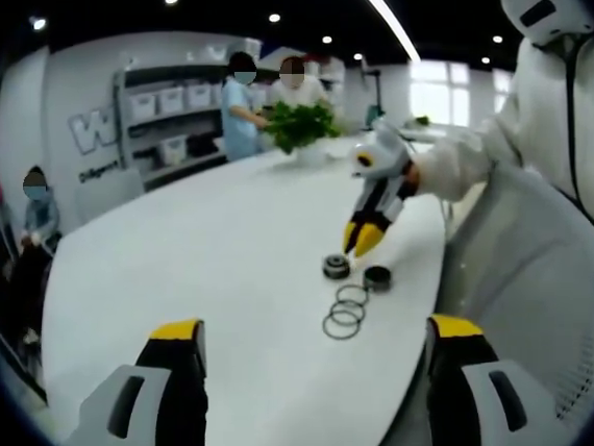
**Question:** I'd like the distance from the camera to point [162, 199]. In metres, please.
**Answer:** 0.803 metres

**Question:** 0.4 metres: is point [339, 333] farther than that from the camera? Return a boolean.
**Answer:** false

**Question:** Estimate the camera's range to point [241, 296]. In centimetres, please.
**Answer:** 30.0 centimetres

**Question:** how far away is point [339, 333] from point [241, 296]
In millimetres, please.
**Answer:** 148 millimetres

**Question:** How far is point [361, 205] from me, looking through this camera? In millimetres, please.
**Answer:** 331 millimetres

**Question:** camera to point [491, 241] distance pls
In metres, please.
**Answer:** 0.225 metres

